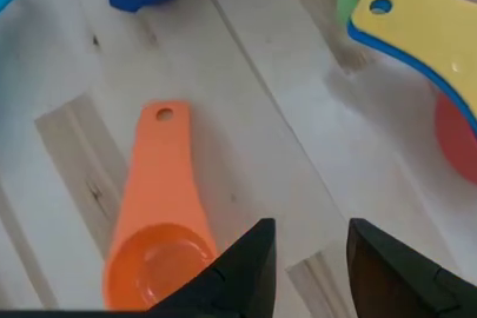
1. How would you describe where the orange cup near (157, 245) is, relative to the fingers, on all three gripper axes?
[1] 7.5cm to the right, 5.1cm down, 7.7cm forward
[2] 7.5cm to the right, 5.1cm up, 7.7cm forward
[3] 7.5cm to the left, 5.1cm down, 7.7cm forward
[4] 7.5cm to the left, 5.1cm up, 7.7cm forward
3
